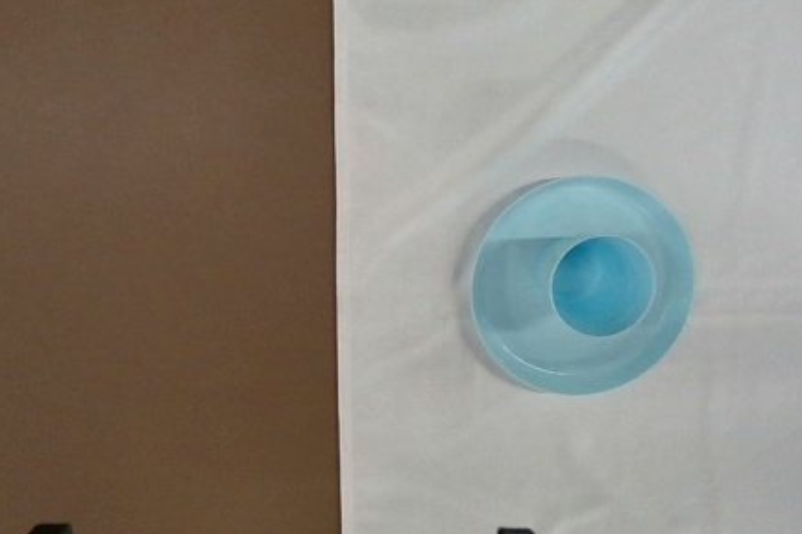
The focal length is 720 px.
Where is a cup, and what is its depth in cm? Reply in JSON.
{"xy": [601, 285], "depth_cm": 59.0}
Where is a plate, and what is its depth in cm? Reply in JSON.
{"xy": [656, 331], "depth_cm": 60.3}
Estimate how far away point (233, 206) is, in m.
0.60
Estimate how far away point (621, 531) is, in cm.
64.9
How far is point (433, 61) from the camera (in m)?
0.57
